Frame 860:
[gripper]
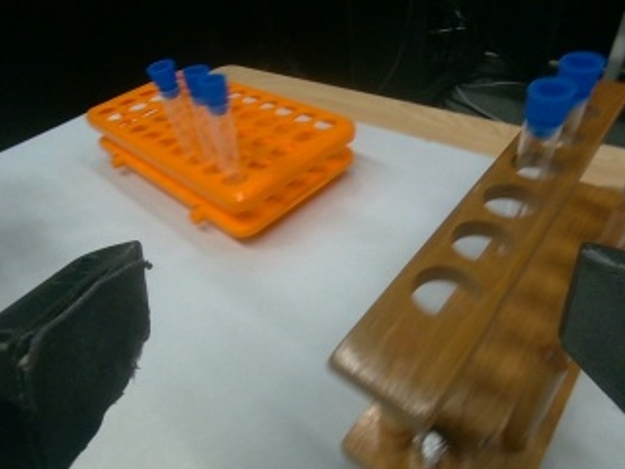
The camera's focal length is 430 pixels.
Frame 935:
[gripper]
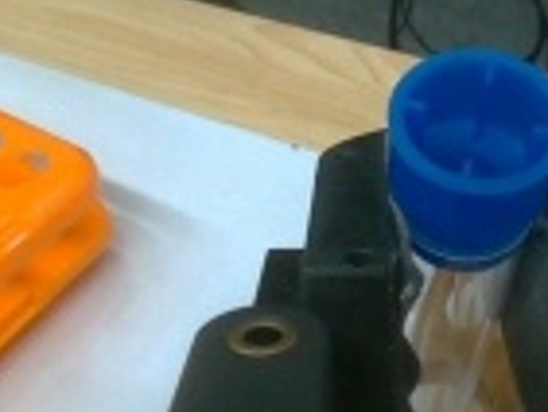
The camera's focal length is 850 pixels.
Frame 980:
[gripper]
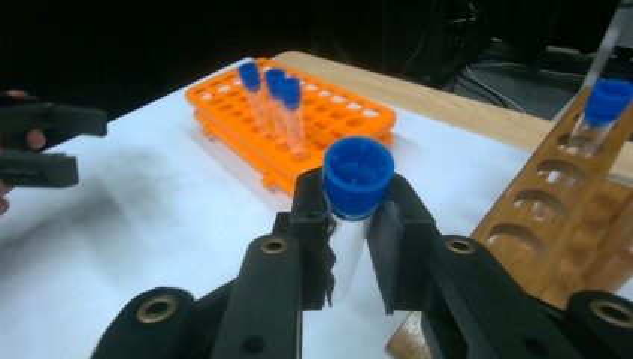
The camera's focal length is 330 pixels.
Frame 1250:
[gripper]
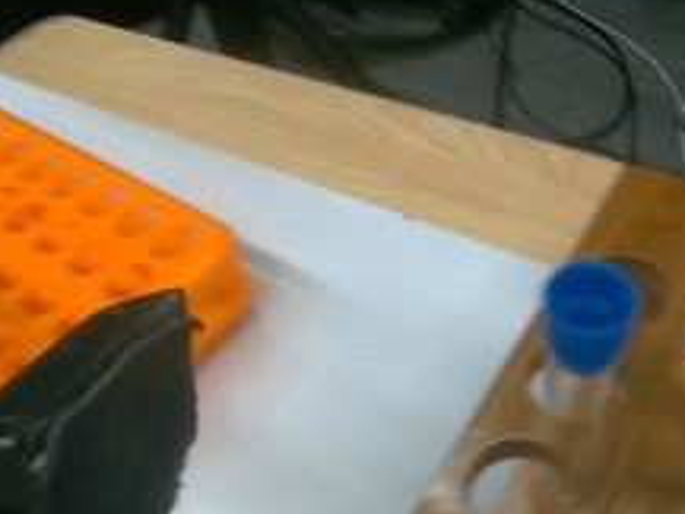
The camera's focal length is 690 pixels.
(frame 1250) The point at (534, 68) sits 1.475m from the camera.
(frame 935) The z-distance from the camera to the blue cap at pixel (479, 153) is 0.079m.
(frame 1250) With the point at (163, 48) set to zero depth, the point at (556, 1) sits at 1.116m.
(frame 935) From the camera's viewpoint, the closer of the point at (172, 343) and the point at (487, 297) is the point at (487, 297).
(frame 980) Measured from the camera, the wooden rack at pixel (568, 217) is 0.153m away.
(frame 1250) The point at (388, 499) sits 0.229m from the camera.
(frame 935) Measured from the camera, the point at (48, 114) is 0.373m away.
